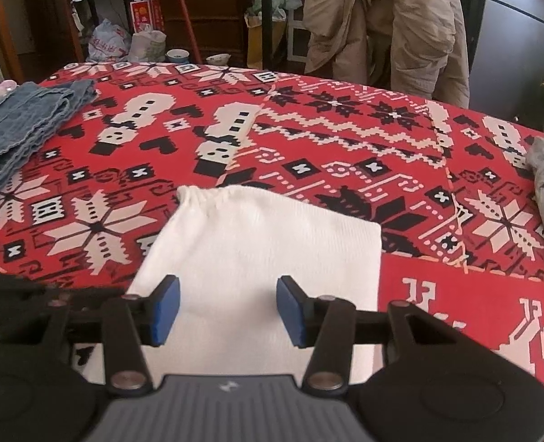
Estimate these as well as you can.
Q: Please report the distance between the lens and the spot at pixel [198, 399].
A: 5.3 cm
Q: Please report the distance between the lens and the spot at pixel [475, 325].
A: 20.6 cm
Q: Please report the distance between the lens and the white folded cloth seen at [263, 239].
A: 19.9 cm
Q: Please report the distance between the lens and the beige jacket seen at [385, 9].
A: 82.2 cm
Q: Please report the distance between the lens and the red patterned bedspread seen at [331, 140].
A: 35.3 cm
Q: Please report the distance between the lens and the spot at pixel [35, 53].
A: 189.7 cm
